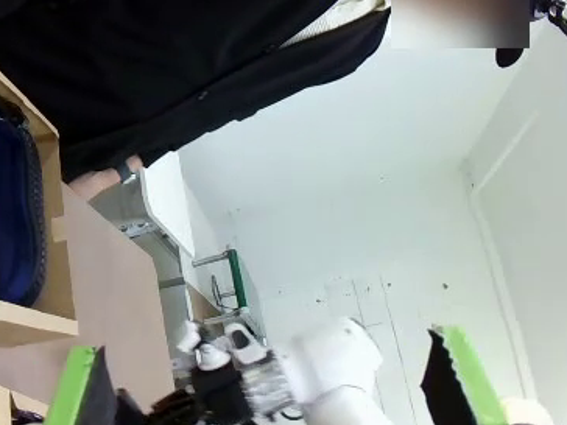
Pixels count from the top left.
The vector from the surface at (430, 129) to the surface at (61, 101) has a length of 3.065 meters.
Weighing the surface at (430, 129) against the surface at (178, 10) for camera distance, the nearer is the surface at (178, 10).
Looking through the camera, the surface at (10, 274) is about 0.484 meters away.
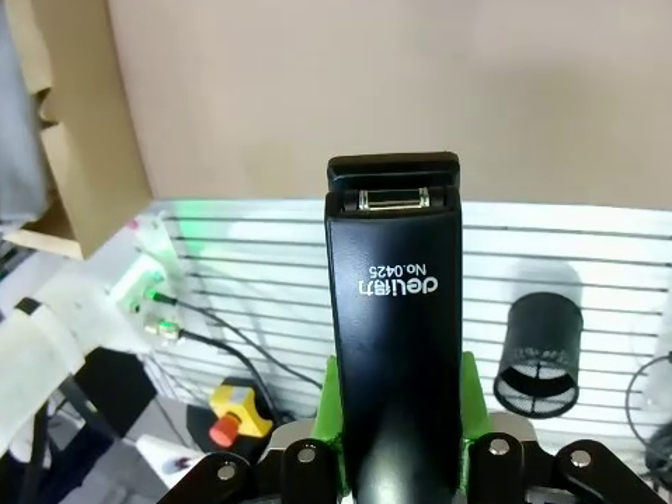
The vector from the surface at (408, 503) to the surface at (170, 51) has a length of 0.317 meters.
Weighing the surface at (456, 211) against the surface at (170, 51) for camera distance, the nearer is the surface at (456, 211).
Looking through the camera, the surface at (133, 111) is about 0.367 meters away.
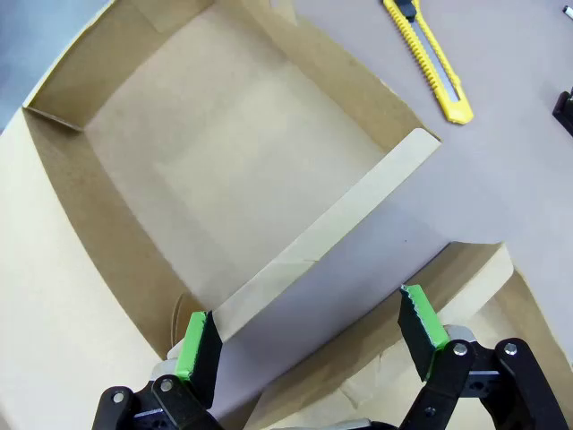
The vector from the surface at (512, 298) to the surface at (302, 38) has a length of 0.228 meters.
Weighing the surface at (14, 218) against the surface at (197, 296) for camera distance, the nearer is the surface at (14, 218).
Looking through the camera, the surface at (66, 337) is about 0.160 meters away.
